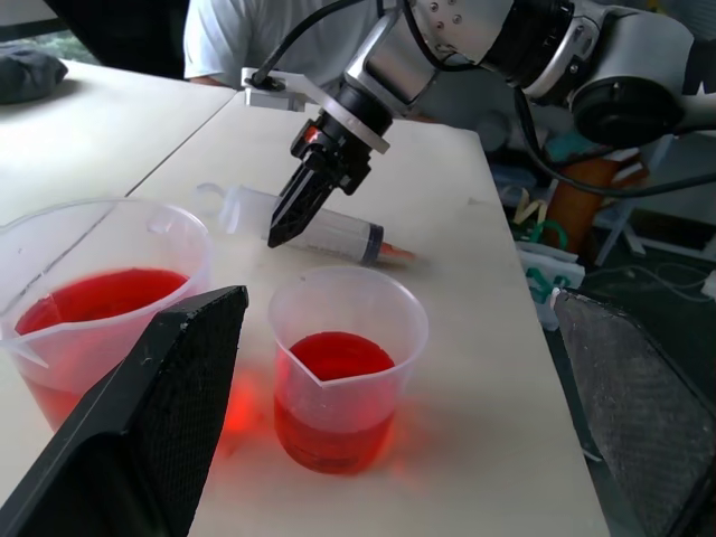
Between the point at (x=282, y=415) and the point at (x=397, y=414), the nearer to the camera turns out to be the point at (x=282, y=415).
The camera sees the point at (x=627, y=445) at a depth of 8 cm.
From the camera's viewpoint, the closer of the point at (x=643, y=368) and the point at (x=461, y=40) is the point at (x=643, y=368).
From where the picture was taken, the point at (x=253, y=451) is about 24 cm away.
